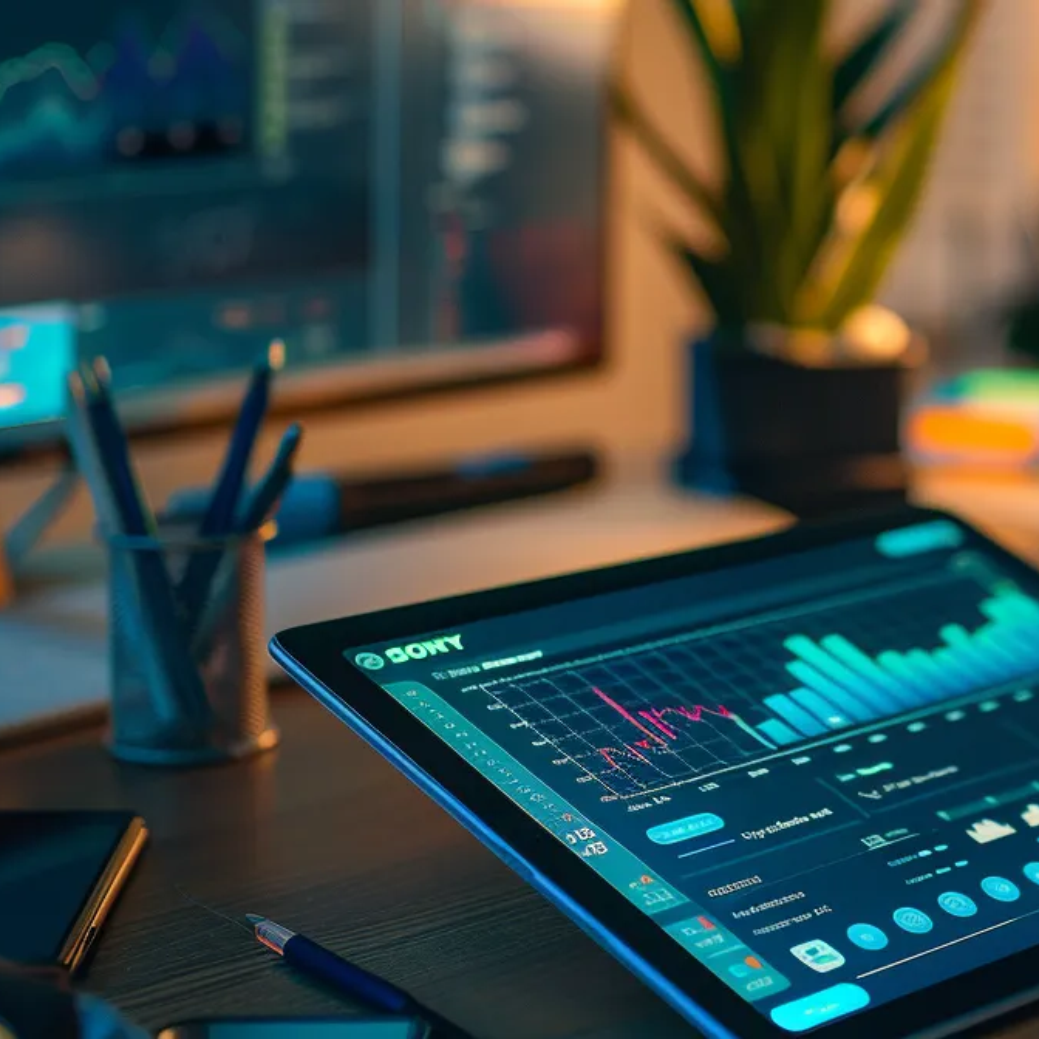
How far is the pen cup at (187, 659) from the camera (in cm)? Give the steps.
Opposite edges: (183, 528), (183, 766)
Actual size across the line of sight ~ 9.6 cm
Size in the image = 766 - 528 = 238 px
Focal length ~ 2270 px
Distance from the camera = focal length * actual size / size in the image = 2270 * 9.6 / 238 = 91.6 cm
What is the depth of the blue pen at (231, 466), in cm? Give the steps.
Opposite edges: (283, 347), (189, 613)
Actual size across the line of sight ~ 11.8 cm
Size in the image = sqrt((283 - 189)**2 + (613 - 347)**2) = 282 px
Distance from the camera = focal length * actual size / size in the image = 2270 * 11.8 / 282 = 95.0 cm
